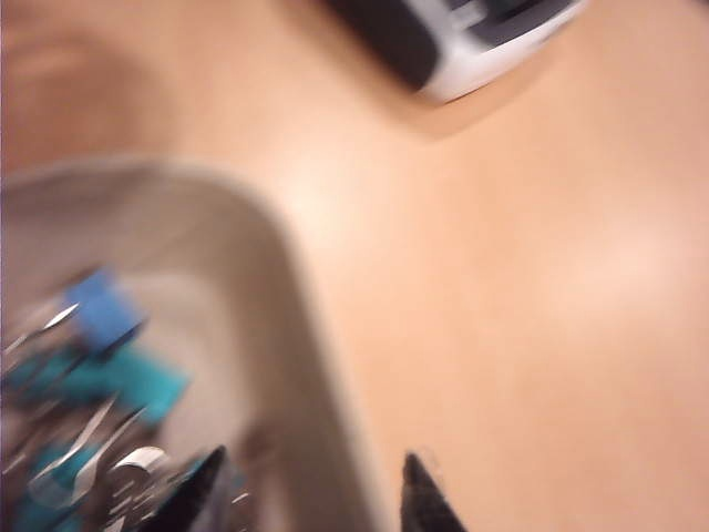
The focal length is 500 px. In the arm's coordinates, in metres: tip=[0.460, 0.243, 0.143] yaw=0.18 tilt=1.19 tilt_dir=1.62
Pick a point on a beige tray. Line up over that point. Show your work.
Beige tray: at (191, 243)
Going straight down, the gripper lands at: (246, 526)
Error right in the image ≈ -0.038 m
Error up in the image ≈ 0.088 m
Image right, in the arm's axes = (cos(yaw), sin(yaw)) = (cos(0.18), sin(0.18)) = (0.984, 0.179)
Image up, in the arm's axes = (-sin(yaw), cos(yaw)) = (-0.179, 0.984)
Move = error right × image right + error up × image up = -0.038 × (0.984, 0.179) + 0.088 × (-0.179, 0.984) = (-0.053, 0.080) m
Goal = tip + move = (0.460, 0.243) + (-0.053, 0.080) = (0.407, 0.323) m
Length of the move = √((-0.053)² + 0.080²) = 0.096 m
Already lined up (within 0.02 m)? 0.096 ≥ 0.02, so no
